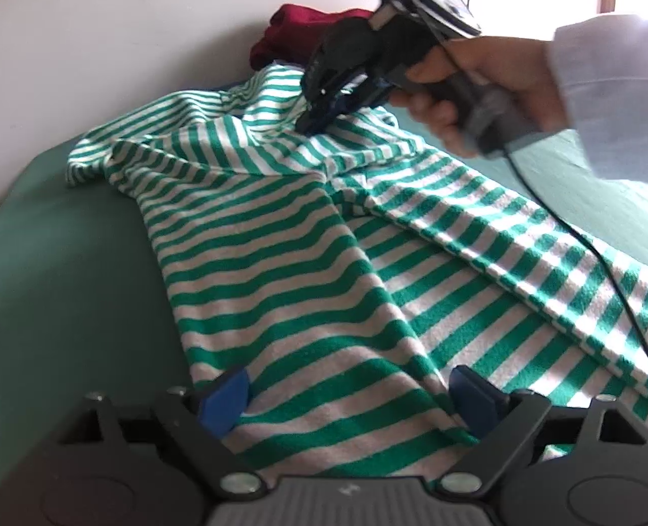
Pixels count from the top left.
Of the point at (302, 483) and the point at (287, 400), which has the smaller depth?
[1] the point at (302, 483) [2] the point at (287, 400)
[1] the point at (302, 483)
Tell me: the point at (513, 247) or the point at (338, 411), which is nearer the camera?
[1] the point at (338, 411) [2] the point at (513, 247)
[1] the point at (338, 411)
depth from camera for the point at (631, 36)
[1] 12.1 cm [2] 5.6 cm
[1] 12.1 cm
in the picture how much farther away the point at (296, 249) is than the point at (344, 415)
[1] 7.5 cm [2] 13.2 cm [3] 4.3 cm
[1] 7.5 cm
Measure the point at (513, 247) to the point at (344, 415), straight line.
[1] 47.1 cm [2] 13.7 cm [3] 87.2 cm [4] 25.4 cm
[2] 13.7 cm
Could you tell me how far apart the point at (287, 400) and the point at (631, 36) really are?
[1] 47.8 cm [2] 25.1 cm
[2] 25.1 cm
